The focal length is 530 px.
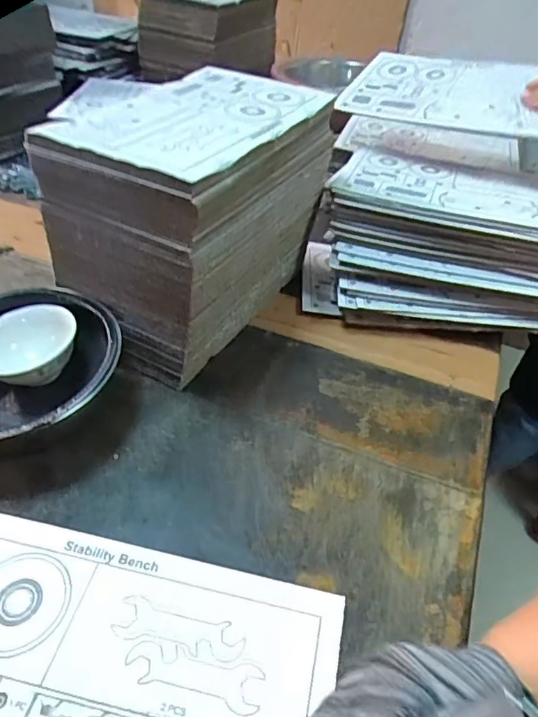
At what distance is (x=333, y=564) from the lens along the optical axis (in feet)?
1.83

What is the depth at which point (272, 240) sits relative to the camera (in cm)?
76.4

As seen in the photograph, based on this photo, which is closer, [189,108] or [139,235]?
[139,235]

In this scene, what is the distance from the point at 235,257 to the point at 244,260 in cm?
3.0

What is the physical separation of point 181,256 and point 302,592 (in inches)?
14.16

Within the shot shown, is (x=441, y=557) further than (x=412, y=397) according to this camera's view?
No

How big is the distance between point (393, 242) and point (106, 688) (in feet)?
2.29

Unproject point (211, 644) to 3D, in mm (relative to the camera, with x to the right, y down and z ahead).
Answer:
(-41, 205, 377)

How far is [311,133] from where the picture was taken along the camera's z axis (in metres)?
0.73

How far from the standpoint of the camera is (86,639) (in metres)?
0.37

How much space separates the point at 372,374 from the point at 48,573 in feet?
1.67

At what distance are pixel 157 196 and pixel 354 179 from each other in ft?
1.41

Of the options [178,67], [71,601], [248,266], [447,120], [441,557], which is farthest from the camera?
[178,67]

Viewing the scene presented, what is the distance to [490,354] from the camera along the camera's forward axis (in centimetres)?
81.8

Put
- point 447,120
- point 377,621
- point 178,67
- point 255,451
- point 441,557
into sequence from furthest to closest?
point 178,67 > point 447,120 > point 255,451 > point 441,557 > point 377,621

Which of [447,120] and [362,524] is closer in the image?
[362,524]

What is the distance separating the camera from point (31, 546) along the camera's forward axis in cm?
41.9

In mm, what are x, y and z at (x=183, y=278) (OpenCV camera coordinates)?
(-95, -90, 586)

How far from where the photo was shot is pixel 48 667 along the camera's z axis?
35.8 cm

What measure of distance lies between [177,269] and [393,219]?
0.40 metres

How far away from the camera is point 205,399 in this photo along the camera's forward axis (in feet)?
2.33

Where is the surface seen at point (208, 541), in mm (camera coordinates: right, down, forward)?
(-66, 199, 568)

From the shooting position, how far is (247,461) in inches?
25.48
